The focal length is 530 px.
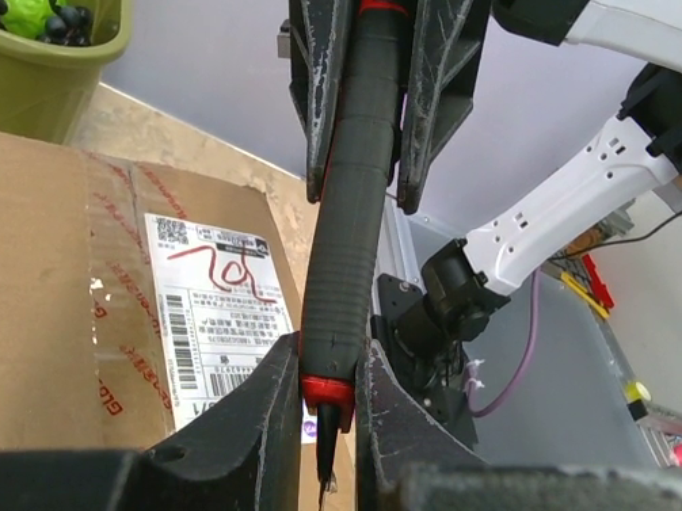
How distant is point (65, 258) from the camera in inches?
9.21

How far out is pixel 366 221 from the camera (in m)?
0.134

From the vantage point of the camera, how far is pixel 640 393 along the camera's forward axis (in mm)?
866

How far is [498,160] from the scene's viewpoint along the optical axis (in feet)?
2.669

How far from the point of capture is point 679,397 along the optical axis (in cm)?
218.2

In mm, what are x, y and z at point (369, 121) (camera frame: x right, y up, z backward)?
(8, 36, -144)

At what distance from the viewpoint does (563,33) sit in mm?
297

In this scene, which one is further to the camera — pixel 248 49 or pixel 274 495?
pixel 248 49

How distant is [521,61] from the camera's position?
2.283ft

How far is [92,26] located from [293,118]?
27.8 centimetres

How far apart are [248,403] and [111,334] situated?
15.2 centimetres

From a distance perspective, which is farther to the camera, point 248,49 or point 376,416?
point 248,49

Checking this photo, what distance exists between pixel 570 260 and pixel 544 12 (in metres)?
0.933

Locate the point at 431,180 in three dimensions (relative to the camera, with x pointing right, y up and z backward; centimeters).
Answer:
(14.5, 11.8, -83.8)

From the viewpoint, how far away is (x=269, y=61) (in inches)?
26.81

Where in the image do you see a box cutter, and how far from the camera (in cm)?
(354, 201), 13.6 cm

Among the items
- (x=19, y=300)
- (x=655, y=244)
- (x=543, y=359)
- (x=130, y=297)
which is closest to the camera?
(x=19, y=300)

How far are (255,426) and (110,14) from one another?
0.516 m
